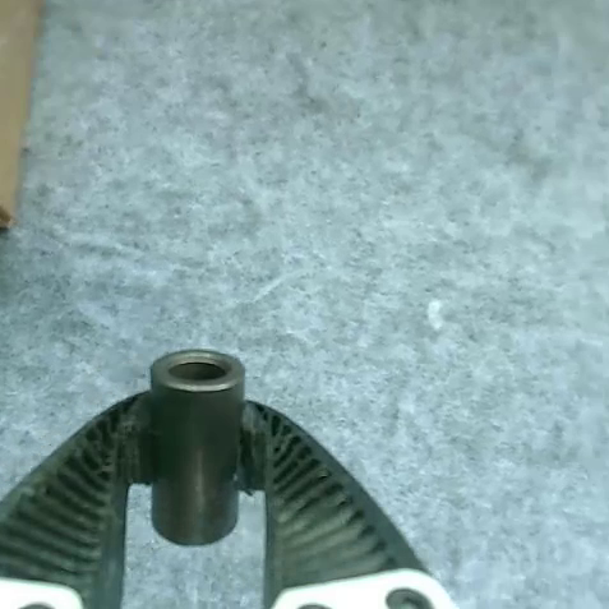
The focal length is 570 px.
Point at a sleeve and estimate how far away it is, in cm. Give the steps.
Pixel: (197, 456)
Edges: (197, 350), (197, 544)
Span in pixels = 544 - 350 = 194 px
Actual span ≈ 3.8 cm
Distance from the camera = focal length * actual span / span in pixels = 570 * 3.8 / 194 = 11.2 cm
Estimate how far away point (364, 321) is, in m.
0.181
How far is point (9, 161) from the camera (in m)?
0.175
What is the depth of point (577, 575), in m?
0.171
